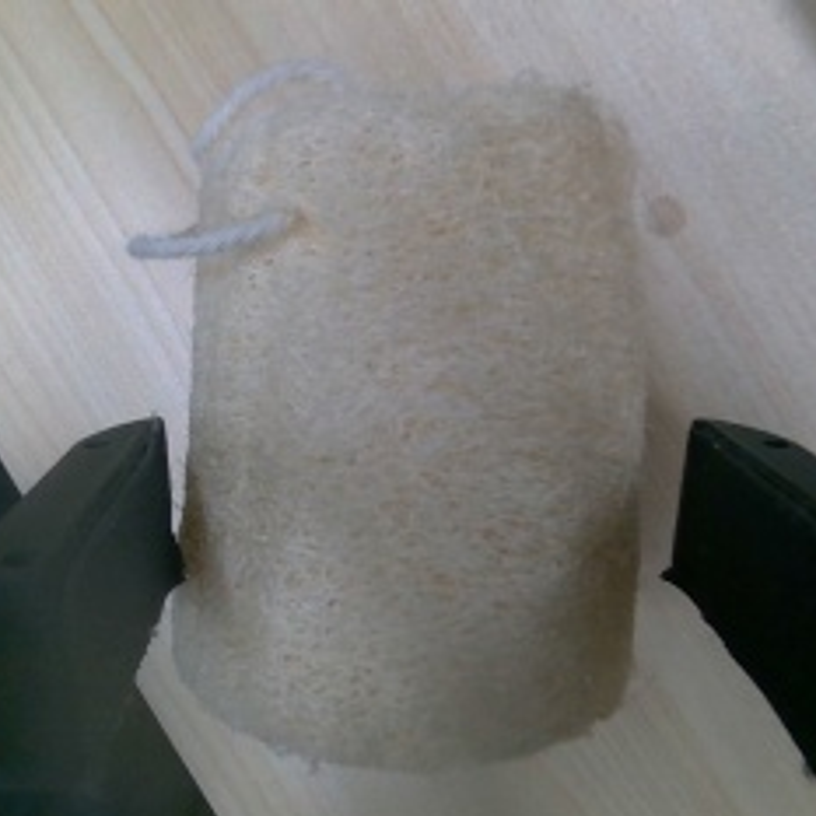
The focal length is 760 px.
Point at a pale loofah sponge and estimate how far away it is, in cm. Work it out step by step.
Location: (404, 597)
Endpoints: (397, 766), (428, 94)
Size in the image = √((428 − 397)² + (766 − 94)²) = 673 px
True size ≈ 6.3 cm
Depth = focal length × true size / size in the image = 760 × 6.3 / 673 = 7.1 cm
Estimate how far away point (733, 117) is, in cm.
11.8
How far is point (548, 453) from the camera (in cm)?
7.0
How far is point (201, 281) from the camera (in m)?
0.076
